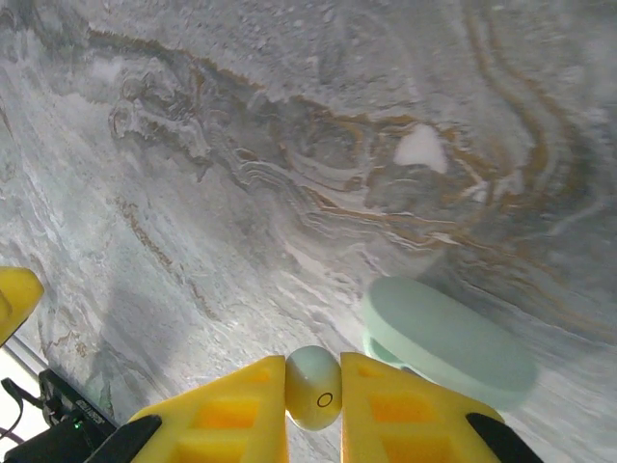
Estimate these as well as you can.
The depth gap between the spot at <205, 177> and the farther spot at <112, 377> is 11.6 centimetres.
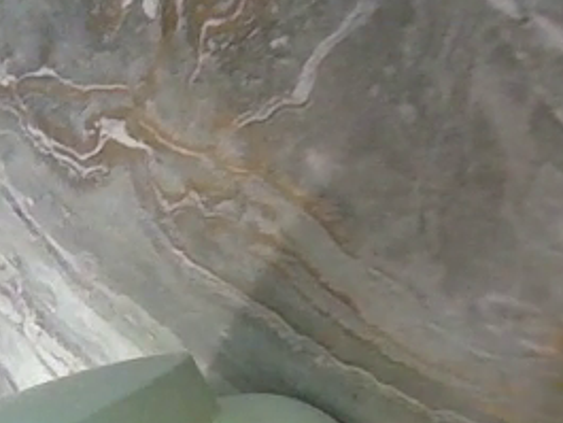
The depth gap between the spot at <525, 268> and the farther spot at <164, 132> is 3.7 centimetres.
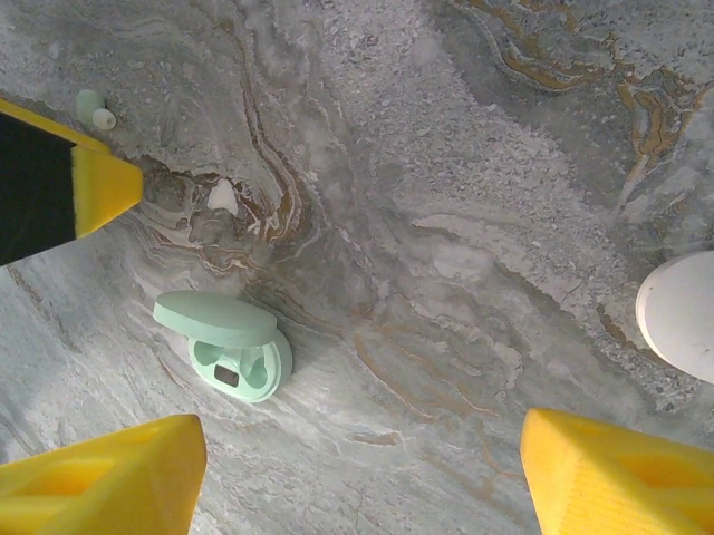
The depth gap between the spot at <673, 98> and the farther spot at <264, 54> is 7.0 centimetres.
